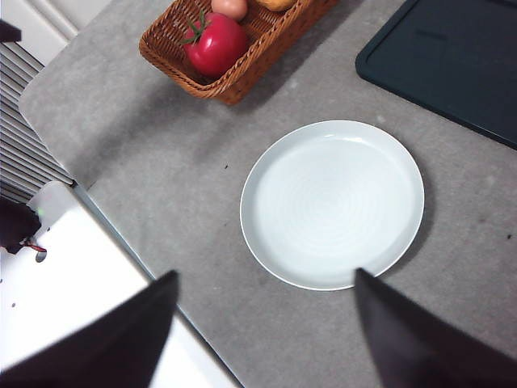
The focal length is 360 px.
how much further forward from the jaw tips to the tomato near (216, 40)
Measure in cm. Looks like 38.0 centimeters.
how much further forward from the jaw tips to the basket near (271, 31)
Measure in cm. Looks like 36.4 centimeters.
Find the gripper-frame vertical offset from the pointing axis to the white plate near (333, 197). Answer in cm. You'd move 7.0 centimeters down.
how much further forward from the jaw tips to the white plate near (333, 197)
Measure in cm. Looks like 24.9 centimeters.
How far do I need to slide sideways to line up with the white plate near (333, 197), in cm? I'd say 7.1 centimeters to the right.
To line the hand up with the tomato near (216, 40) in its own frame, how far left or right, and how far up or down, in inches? Aligning the claw with the tomato near (216, 40) in the gripper's own frame takes 2.4 inches to the left and 3.3 inches up.
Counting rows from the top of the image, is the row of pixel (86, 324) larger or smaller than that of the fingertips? The row number is larger for pixel (86, 324).
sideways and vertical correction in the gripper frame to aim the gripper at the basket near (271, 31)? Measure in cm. It's 0.8 centimeters to the right and 9.3 centimeters up.
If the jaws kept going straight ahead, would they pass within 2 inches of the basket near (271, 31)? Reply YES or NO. NO.
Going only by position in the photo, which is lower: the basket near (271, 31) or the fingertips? In the photo, the fingertips appear lower than the basket near (271, 31).
